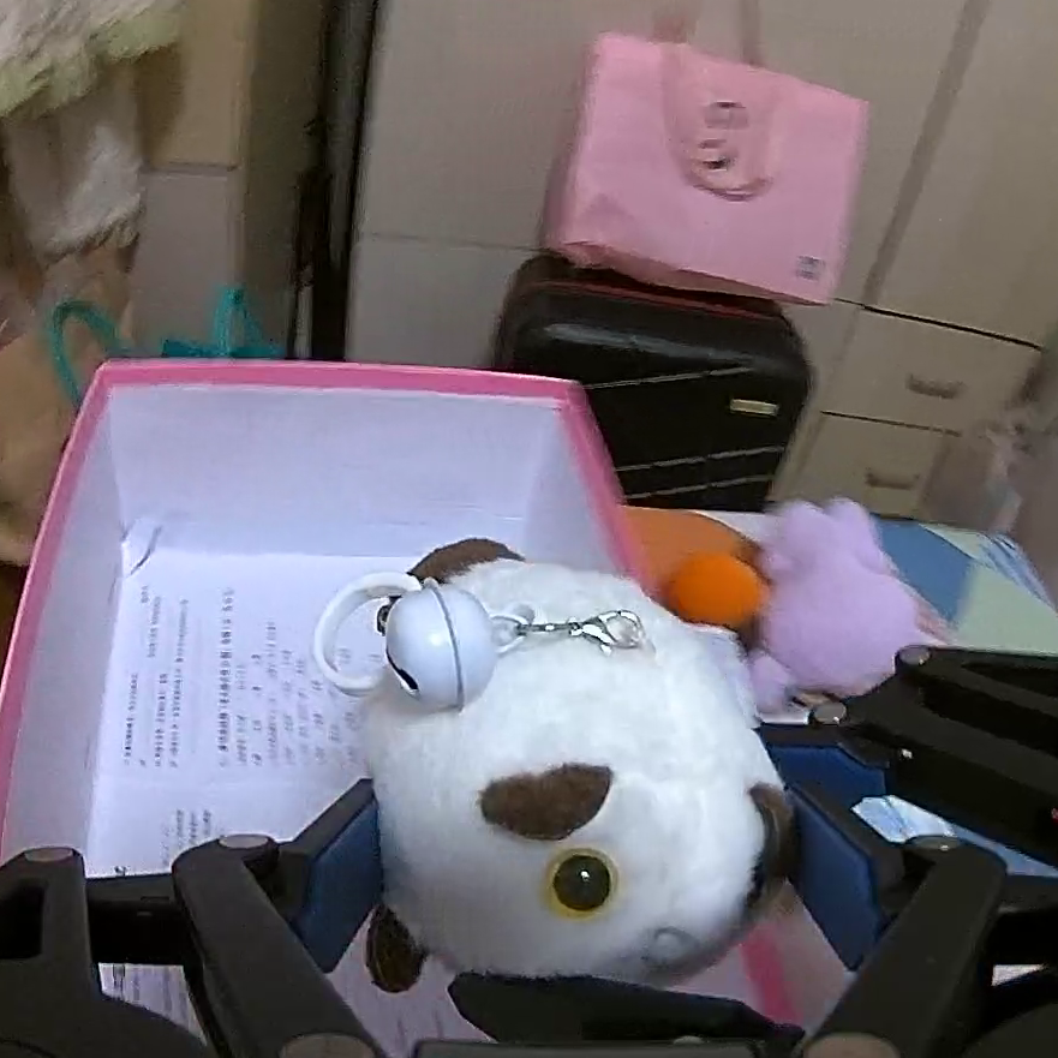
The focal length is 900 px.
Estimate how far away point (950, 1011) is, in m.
0.06
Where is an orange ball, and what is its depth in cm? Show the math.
Location: (712, 587)
Endpoints: (671, 573), (764, 608)
Apparent size = √((764 − 671)² + (608 − 573)²) = 99 px
Real size ≈ 4.8 cm
Distance from the camera = focal length × real size / apparent size = 900 × 4.8 / 99 = 43.6 cm
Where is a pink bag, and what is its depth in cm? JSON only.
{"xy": [706, 173], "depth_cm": 88.5}
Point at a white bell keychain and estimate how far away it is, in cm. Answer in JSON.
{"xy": [424, 656], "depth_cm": 13.4}
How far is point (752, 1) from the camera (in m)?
0.84
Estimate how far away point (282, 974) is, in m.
0.07
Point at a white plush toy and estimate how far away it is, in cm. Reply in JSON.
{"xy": [574, 798], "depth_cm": 12.7}
